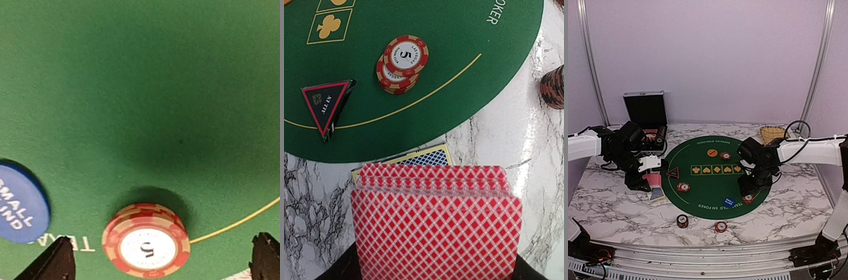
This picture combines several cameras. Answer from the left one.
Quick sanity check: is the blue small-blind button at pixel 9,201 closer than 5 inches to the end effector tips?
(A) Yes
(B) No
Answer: (A)
